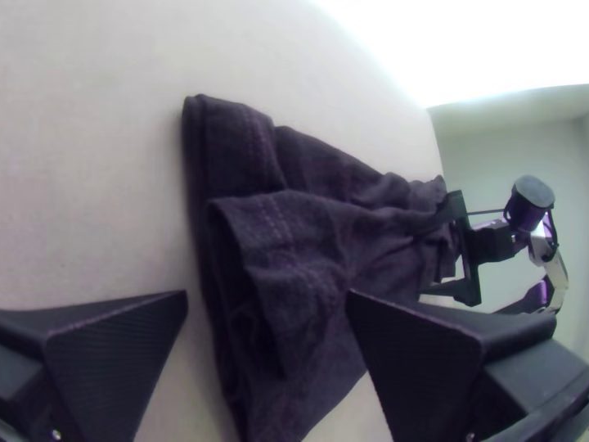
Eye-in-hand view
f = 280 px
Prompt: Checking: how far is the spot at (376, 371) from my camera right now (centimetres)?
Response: Roughly 8.2 cm.

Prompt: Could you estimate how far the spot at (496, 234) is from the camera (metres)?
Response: Roughly 0.300 m.

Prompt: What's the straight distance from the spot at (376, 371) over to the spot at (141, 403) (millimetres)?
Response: Roughly 77 mm.

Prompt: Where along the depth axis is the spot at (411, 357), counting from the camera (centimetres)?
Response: Roughly 6.4 cm.

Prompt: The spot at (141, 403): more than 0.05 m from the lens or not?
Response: Yes.

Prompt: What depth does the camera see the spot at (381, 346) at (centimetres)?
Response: Roughly 8.0 cm.

